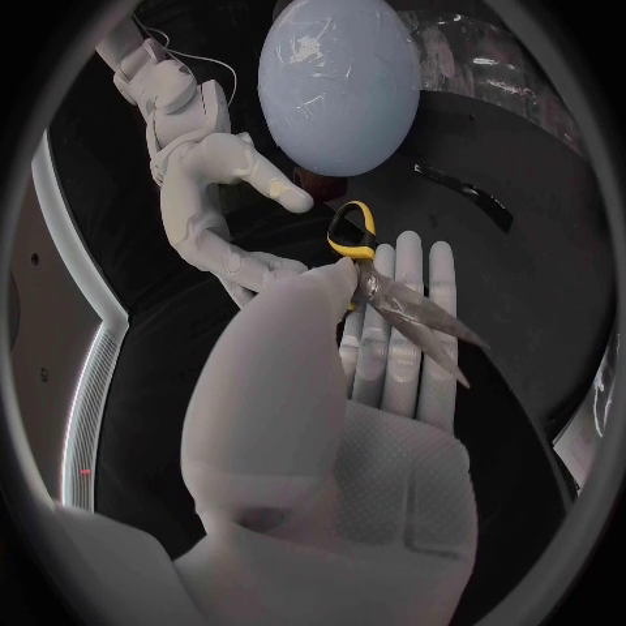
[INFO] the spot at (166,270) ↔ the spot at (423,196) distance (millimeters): 1486
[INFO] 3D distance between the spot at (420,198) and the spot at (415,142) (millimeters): 62
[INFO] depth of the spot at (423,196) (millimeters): 190
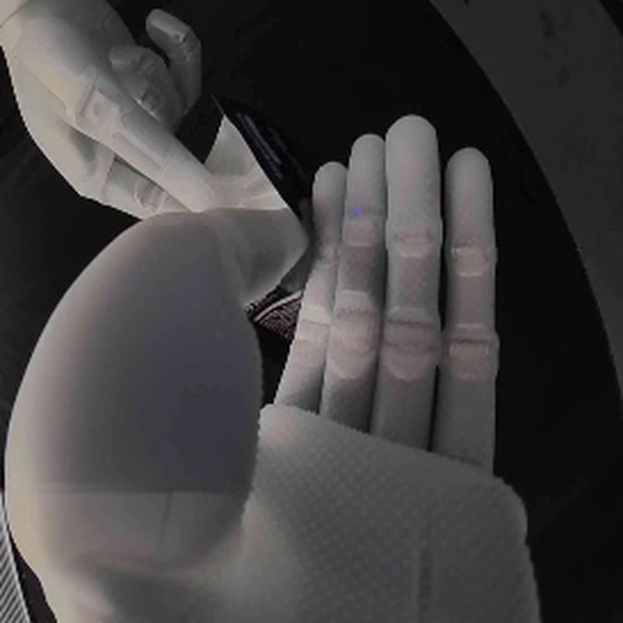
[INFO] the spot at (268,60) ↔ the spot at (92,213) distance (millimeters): 600
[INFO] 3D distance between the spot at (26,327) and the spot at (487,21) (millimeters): 1310
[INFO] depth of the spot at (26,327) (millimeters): 783
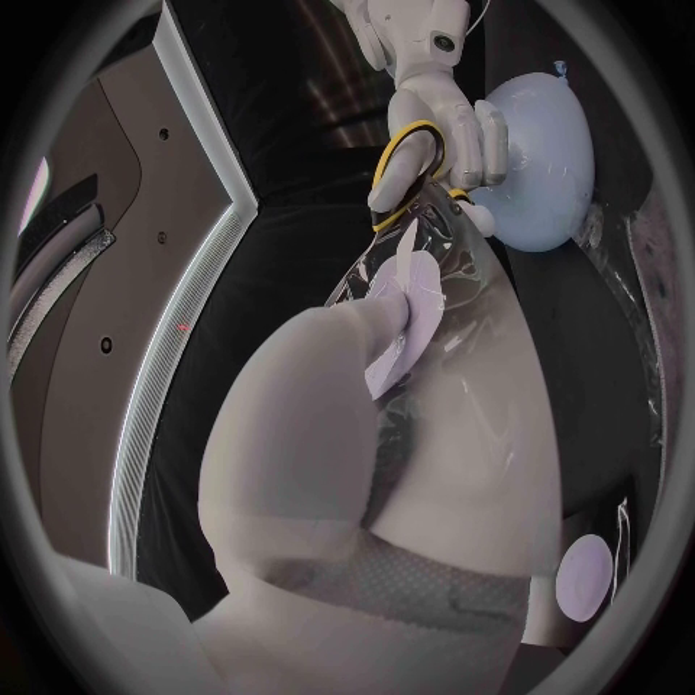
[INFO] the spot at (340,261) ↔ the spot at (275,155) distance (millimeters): 959
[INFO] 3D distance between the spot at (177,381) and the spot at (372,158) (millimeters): 1701
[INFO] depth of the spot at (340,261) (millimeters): 915
